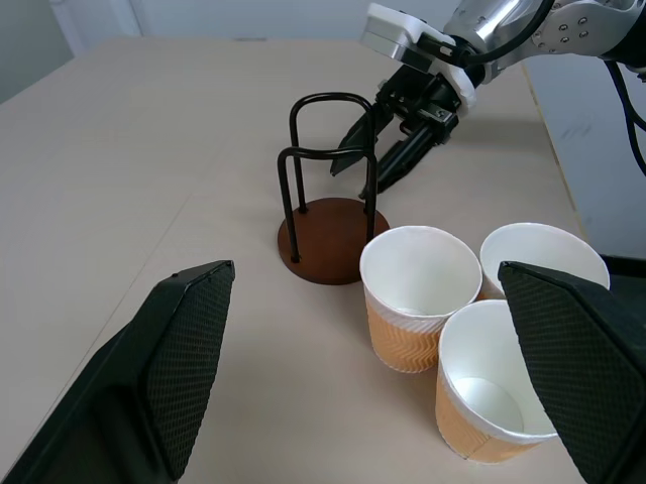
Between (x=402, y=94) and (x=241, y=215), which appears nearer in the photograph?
(x=402, y=94)

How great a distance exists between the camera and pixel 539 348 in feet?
0.28

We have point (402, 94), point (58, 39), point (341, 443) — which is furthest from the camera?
point (58, 39)

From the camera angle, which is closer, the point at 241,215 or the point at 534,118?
the point at 241,215

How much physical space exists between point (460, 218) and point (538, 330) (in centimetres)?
30.2

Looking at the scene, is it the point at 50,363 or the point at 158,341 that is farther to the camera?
the point at 50,363

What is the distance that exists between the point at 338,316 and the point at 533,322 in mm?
222

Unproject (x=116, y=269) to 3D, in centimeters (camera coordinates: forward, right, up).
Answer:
(35.0, -18.2, -2.3)

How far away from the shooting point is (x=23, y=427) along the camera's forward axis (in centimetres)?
25.6

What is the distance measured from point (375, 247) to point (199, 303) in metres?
0.18

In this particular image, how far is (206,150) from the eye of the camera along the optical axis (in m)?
0.47

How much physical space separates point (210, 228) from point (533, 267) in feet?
1.07

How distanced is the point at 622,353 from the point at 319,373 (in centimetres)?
23.1

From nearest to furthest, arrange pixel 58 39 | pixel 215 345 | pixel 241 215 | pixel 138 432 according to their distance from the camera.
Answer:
pixel 138 432, pixel 215 345, pixel 241 215, pixel 58 39

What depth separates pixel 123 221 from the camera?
0.39 m

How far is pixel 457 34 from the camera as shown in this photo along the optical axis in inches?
12.01

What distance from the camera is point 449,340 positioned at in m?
0.21

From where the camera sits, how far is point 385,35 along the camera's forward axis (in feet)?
0.86

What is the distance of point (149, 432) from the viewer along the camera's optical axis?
0.06 metres

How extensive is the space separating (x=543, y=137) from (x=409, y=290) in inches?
12.01

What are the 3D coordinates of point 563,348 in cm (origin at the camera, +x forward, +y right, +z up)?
(7.6, 4.6, -2.0)

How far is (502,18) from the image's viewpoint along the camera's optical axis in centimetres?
29.2

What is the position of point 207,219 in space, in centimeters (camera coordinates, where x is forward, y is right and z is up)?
(38.9, -11.3, 2.3)
